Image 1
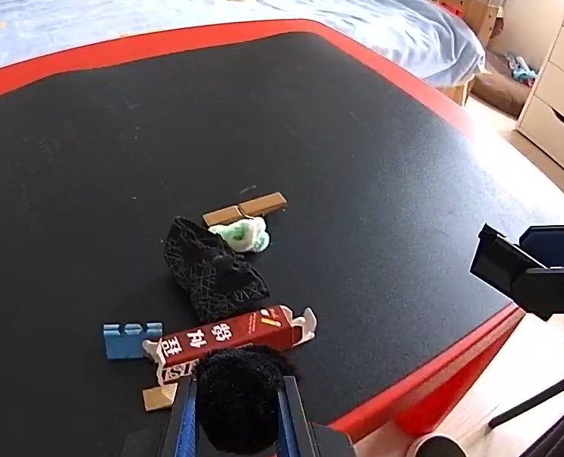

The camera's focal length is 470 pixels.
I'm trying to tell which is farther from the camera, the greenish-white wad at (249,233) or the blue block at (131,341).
The greenish-white wad
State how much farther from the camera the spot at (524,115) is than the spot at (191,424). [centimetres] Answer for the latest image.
144.7 cm
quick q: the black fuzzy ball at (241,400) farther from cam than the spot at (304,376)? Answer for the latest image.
No
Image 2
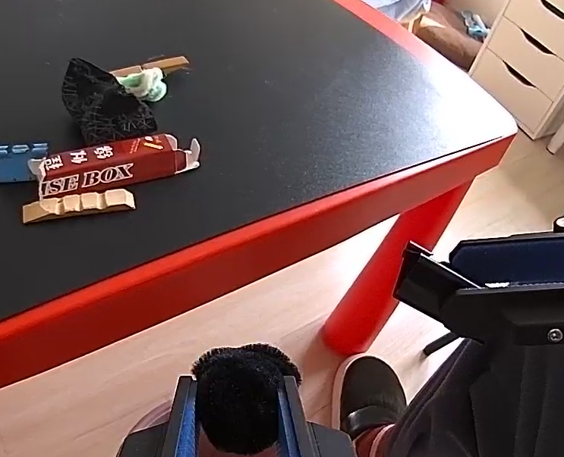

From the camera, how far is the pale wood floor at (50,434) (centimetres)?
54.2 cm
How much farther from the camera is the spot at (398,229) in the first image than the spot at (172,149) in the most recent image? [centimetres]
9.5 cm
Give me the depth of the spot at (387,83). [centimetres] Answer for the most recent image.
39.8 cm
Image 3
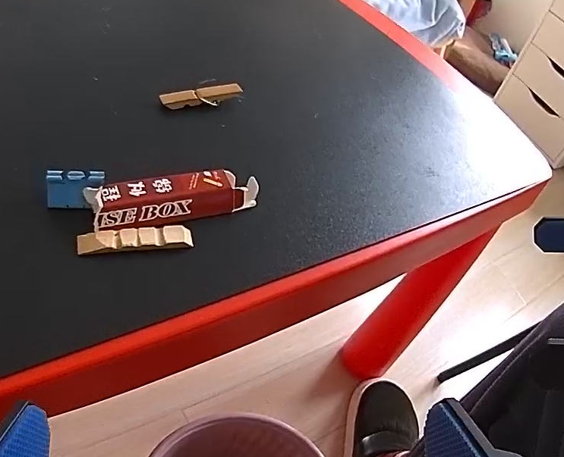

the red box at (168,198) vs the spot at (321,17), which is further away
The spot at (321,17)
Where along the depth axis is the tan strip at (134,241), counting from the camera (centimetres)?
22.8 cm
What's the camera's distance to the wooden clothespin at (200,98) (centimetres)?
31.8 cm
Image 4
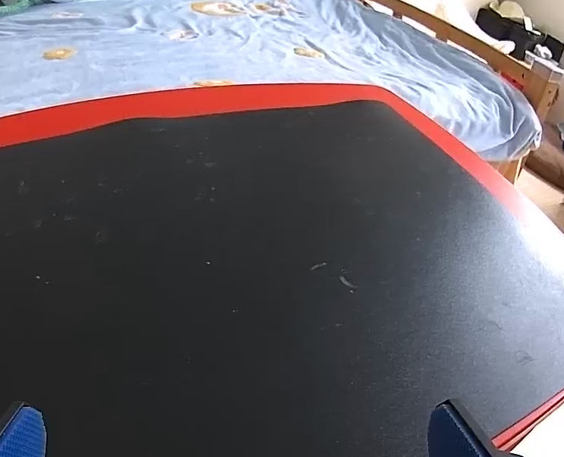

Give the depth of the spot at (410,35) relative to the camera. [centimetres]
119.5 cm
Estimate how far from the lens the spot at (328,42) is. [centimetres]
107.8 cm
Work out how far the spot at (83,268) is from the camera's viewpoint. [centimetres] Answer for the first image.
27.7 cm
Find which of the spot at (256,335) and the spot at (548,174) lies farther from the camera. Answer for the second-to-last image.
The spot at (548,174)
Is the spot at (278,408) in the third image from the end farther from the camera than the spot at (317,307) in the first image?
No
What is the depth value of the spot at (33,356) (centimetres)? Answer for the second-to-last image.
17.8 cm
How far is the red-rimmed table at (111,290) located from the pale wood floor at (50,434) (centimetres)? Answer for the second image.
48.7 cm
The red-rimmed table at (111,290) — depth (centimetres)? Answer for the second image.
20.2 cm
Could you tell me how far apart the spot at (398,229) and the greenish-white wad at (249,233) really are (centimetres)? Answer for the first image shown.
12.1 cm
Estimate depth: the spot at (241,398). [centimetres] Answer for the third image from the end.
11.4 cm
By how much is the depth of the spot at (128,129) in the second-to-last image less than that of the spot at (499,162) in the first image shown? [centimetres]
16.1 cm
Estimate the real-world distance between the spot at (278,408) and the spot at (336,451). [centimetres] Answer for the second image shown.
2.3 cm
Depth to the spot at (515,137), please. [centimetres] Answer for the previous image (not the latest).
44.1 cm
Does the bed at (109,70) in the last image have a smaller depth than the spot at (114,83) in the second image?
No
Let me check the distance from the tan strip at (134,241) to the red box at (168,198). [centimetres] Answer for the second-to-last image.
2.9 cm
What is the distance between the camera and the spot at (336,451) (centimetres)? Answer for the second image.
8.6 cm
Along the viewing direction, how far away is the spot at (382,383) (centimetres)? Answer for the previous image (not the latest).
70.5 cm
